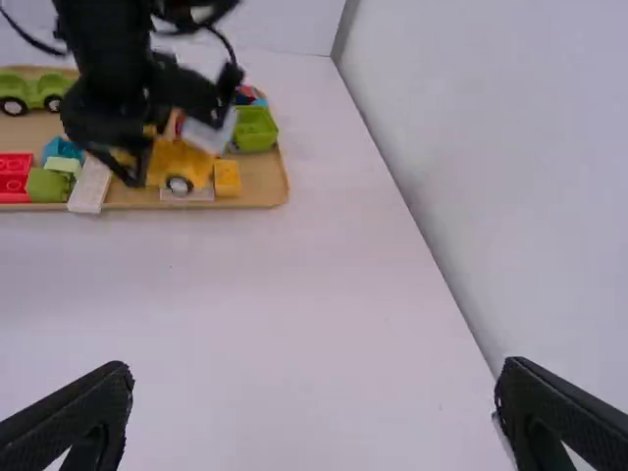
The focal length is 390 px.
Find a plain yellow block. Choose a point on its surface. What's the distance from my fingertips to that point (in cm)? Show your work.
Where the fingertips would meet: at (318, 381), depth ~ 9.5 cm
Plain yellow block: at (227, 178), depth ~ 49.7 cm
Ahead = object depth - fingertip depth = 49.7 - 9.5 = 40.2 cm
Right of the fingertips ~ -11.4 cm
Down from the fingertips ~ -11.5 cm
Straight-line distance = sqrt(ahead**2 + right**2 + down**2) = sqrt(40.2**2 + (-11.4)**2 + (-11.5)**2) = 43.3 cm
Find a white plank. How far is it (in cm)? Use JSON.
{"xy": [90, 185], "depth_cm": 44.3}
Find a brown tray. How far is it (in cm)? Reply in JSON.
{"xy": [270, 189], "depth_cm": 53.5}
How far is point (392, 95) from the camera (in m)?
0.653
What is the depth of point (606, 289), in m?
0.352
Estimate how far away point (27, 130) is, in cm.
49.0
